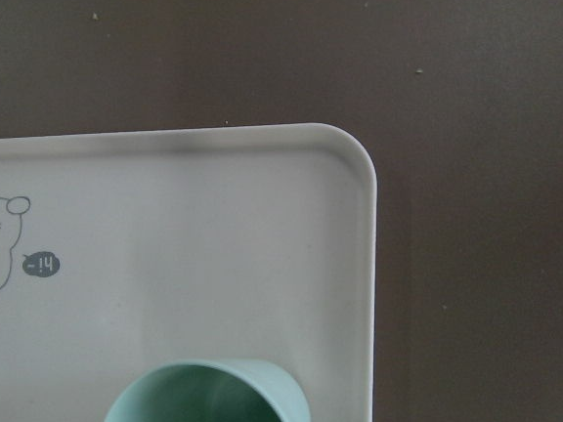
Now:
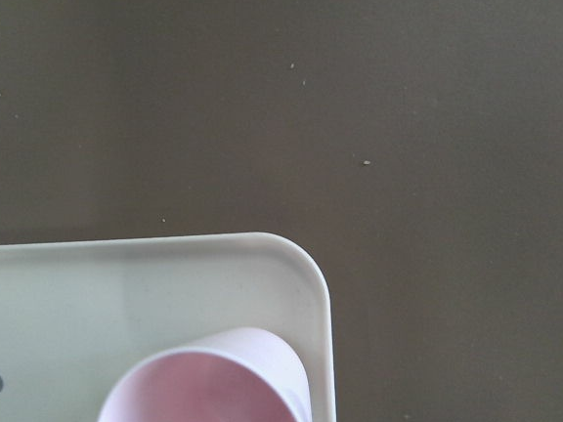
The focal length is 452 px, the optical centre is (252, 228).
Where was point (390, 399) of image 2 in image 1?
[430, 288]
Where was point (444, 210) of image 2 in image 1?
[491, 113]
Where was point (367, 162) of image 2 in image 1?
[420, 71]
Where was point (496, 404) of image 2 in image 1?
[537, 297]
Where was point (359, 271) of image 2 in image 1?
[406, 167]
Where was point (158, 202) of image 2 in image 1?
[224, 106]
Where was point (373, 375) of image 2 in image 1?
[414, 265]
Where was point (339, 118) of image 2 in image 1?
[396, 34]
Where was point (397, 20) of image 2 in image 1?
out of view
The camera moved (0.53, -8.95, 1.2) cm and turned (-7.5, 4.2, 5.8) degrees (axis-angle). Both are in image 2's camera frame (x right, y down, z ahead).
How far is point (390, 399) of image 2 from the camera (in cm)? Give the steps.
Match in image 1: (430, 288)
Lens distortion: small
With the camera's turn undone = (430, 288) rotated by (7.5, -4.2, -5.8) degrees = (394, 212)
Disparity in y = 212 - 399 = -187 px
Pixels from centre = 212 - 228 = -16 px
Depth = (focal length * move down - pixels from centre * move ahead) / disparity = (452 * (-8.95) - (-16) * 1.2) / (-187) = (-4045.4 - (-19.2)) / (-187) = -4026.2 / (-187) = 21.5 cm
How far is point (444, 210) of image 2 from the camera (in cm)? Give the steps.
Match in image 1: (491, 113)
Lens distortion: small
With the camera's turn undone = (491, 113) rotated by (7.5, -4.2, -5.8) degrees = (444, 30)
Disparity in y = 30 - 210 = -180 px
Pixels from centre = 30 - 228 = -198 px
Depth = (focal length * move down - pixels from centre * move ahead) / disparity = (452 * (-8.95) - (-198) * 1.2) / (-180) = (-4045.4 - (-237.6)) / (-180) = -3807.8 / (-180) = 21.2 cm
